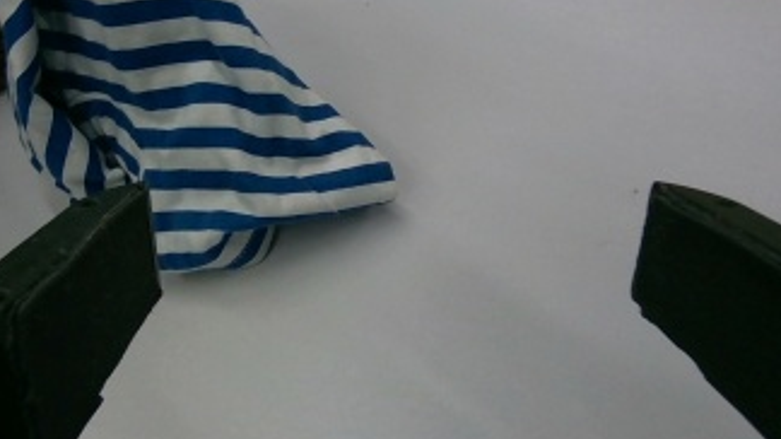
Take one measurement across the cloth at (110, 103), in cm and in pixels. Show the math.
Physical span ≈ 11.7 cm
Edges: (35, 168), (231, 0)
Span in the image = √((231 − 35)² + (168 − 0)²) = 258 px
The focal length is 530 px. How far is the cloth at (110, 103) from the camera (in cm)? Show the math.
Depth = focal length × physical span / span in the image = 530 × 11.7 / 258 = 24.0 cm
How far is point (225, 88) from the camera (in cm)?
23.5
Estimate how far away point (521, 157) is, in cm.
26.0
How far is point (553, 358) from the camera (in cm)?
19.2
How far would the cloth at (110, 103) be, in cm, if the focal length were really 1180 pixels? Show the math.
Depth = focal length × physical span / span in the image = 1180 × 11.7 / 258 = 53.5 cm
